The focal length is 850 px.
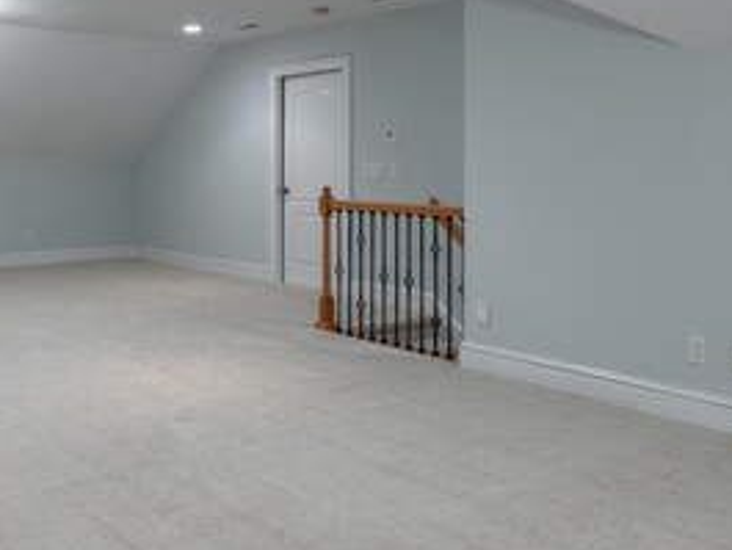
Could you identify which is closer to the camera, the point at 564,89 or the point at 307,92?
the point at 564,89

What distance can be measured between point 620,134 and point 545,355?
1.21m

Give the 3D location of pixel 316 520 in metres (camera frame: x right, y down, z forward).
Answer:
(-0.18, 0.81, 2.91)

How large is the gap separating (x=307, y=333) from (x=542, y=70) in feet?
7.83

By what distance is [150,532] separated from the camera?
273cm

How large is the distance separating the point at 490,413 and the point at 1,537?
2.40m

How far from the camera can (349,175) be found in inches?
289

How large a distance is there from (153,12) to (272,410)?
3721 millimetres

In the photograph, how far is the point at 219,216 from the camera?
8669 mm

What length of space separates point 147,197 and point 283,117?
8.23 feet

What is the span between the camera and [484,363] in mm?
5037

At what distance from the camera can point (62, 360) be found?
482 centimetres

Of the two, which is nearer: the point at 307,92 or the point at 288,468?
the point at 288,468

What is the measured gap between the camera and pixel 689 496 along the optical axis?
11.2 ft

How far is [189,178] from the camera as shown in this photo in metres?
8.99

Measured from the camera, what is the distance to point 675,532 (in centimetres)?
308

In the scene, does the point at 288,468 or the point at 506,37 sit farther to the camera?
the point at 506,37

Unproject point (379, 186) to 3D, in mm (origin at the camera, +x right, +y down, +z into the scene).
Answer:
(79, -743, 7117)

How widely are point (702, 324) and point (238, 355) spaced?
249 cm

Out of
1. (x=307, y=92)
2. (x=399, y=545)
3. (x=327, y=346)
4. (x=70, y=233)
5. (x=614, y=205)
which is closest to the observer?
(x=399, y=545)

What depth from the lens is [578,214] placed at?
4.59 meters

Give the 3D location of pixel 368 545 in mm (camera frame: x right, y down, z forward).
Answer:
(-14, 831, 2757)

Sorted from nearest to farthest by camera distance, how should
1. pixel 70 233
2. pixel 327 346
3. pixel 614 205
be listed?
pixel 614 205 < pixel 327 346 < pixel 70 233
